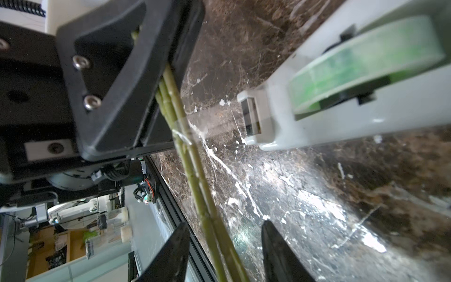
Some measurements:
Input: Give the fingertip-relative position of the greenish roll, gripper frame. Report lengths in millimeters. Number only. Use signs: + is right and up and forward.
Output: [58, 90, -2]
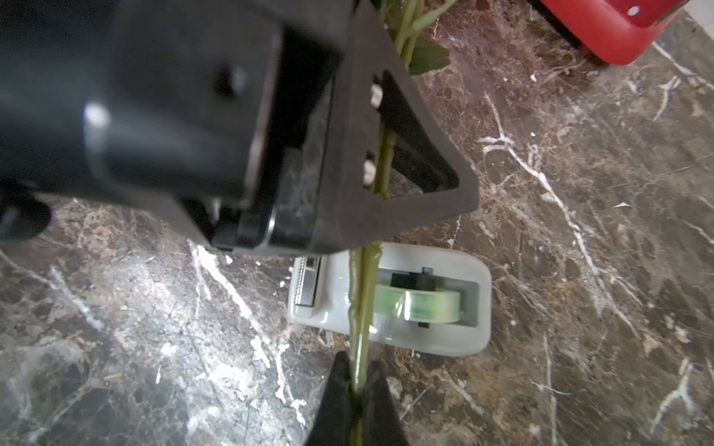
Input: Give the fingertip-relative position of the greenish roll, gripper frame. Report lengths in millimeters. Number only. Count right and up and forward as positive.
Output: [28, 3, 26]
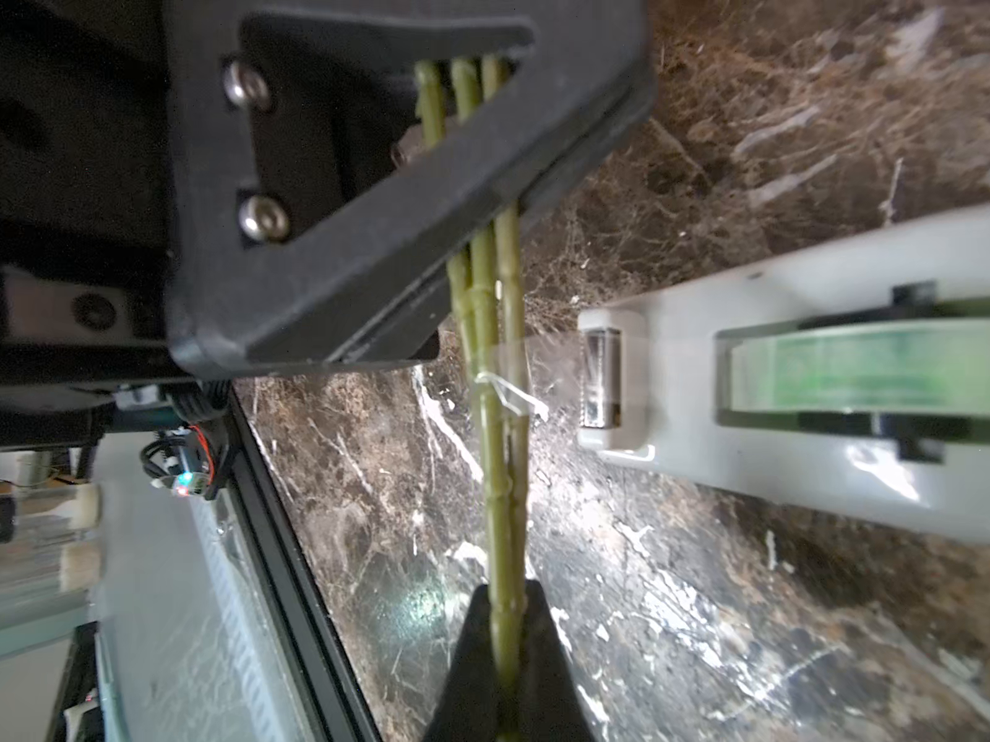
Input: Give the fingertip-relative position of the greenish roll @ (986,359), gripper frame. Report lengths in millimeters. Number only. Positive means right and up and forward.
Output: [78, 59, 0]
